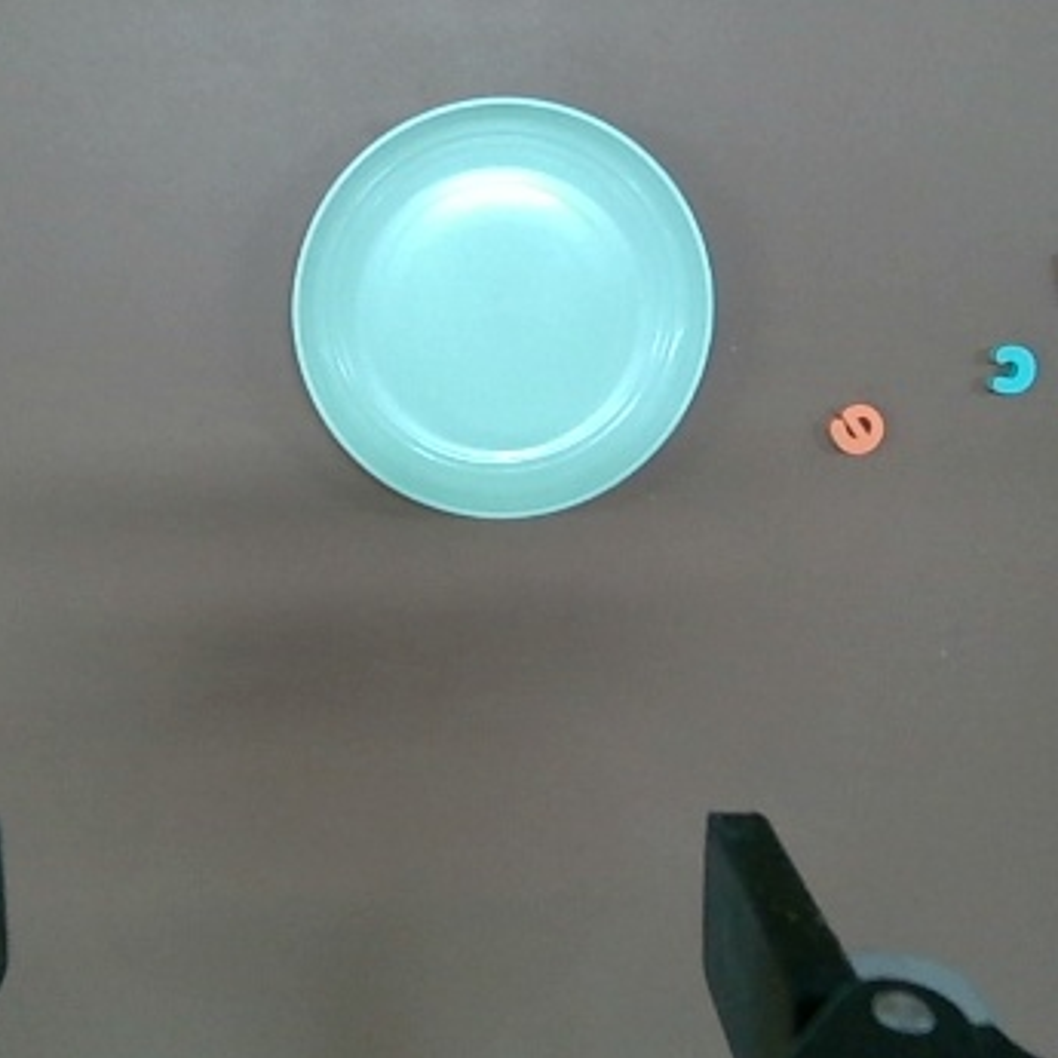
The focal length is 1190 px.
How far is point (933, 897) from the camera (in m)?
0.634
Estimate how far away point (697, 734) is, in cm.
61.6
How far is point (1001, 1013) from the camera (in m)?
0.645
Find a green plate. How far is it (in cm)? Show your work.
Location: (501, 283)
Endpoints: (355, 456), (652, 159)
Size in pixels = √((652 - 355)² + (456 - 159)²) = 420 px
True size ≈ 19.6 cm
Distance from the camera = focal length · true size / size in pixels = 1190 · 19.6 / 420 = 55.5 cm
